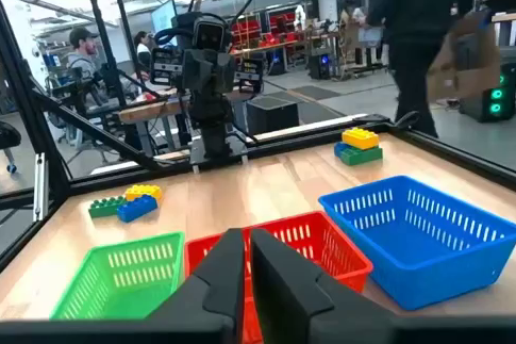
What planar move lines the claw up with the green basket @ (128, 277), no forward motion? No need to be exact.
=> 11 centimetres left; 19 centimetres down
how far do I still have to push forward to be even with the red basket @ (310, 232)
No need to be exact.
=> ~23 centimetres
Looking at the image, is the red basket @ (310, 232) situated on the gripper's left or right?
=> Right
